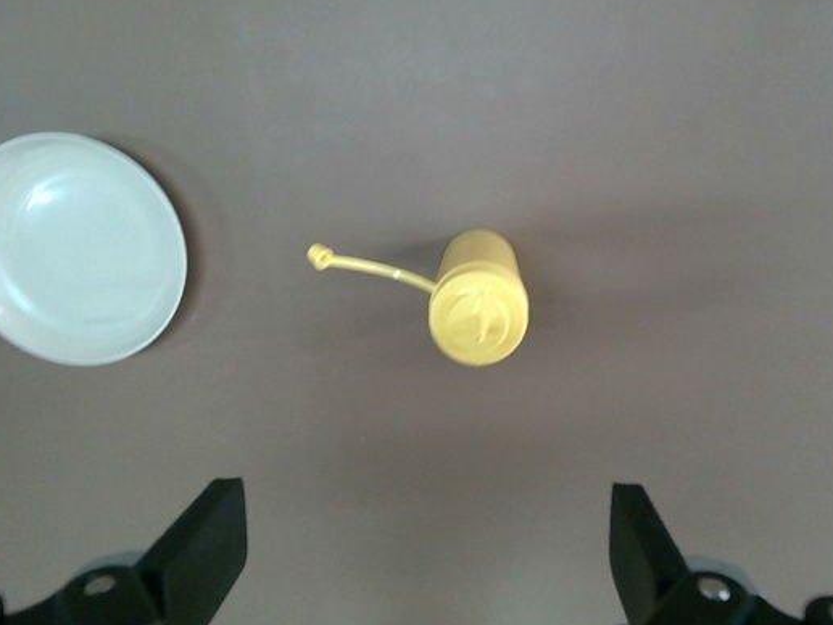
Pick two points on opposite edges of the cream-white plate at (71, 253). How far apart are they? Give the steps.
True size ≈ 19.9 cm
Opposite edges: (70, 134), (70, 363)
Size in the image = 363 − 134 = 229 px
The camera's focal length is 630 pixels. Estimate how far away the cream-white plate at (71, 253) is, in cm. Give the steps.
Depth = focal length × true size / size in the image = 630 × 19.9 / 229 = 54.7 cm
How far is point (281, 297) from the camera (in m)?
0.56
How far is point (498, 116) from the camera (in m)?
0.52
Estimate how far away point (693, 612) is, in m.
0.10
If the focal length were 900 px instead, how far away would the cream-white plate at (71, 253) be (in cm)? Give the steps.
Depth = focal length × true size / size in the image = 900 × 19.9 / 229 = 78.2 cm
